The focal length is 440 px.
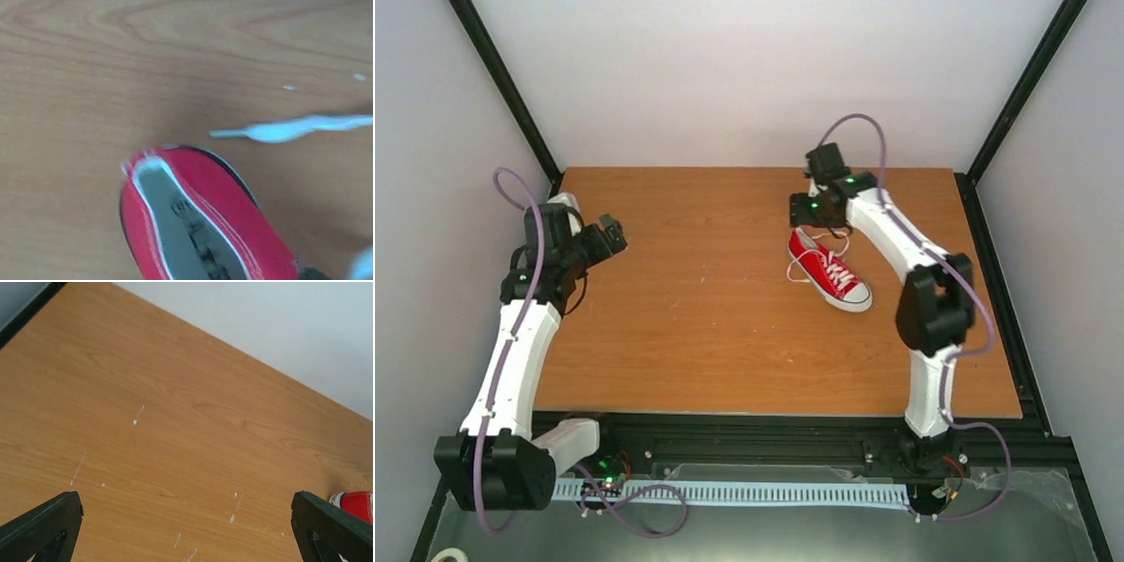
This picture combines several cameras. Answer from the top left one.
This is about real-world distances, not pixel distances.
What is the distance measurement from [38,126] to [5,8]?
3.02 inches

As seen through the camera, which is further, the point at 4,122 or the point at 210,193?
the point at 4,122

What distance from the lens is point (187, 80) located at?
9.64 inches

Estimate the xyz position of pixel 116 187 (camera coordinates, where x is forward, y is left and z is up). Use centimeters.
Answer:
(24.3, 4.0, -2.7)

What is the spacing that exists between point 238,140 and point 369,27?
3.58 inches

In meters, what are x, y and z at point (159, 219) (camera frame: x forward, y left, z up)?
(0.189, 0.012, -0.034)

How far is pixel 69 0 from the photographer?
0.252m

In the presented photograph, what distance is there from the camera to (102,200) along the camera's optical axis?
0.796 ft

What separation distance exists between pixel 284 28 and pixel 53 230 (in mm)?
171

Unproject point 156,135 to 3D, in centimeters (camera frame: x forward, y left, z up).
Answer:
(24.4, 1.7, 0.3)

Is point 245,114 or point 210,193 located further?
point 245,114

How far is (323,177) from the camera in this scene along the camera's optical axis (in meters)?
0.237

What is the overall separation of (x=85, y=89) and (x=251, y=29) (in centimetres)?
9.9

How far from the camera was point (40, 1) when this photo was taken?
25.3cm

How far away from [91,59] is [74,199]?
8.2 cm

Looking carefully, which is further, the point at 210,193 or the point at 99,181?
the point at 99,181

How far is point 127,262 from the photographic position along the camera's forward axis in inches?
9.42

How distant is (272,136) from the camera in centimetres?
24.0

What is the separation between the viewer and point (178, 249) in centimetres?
18.7

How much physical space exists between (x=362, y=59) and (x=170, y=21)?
105mm

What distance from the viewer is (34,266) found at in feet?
0.794
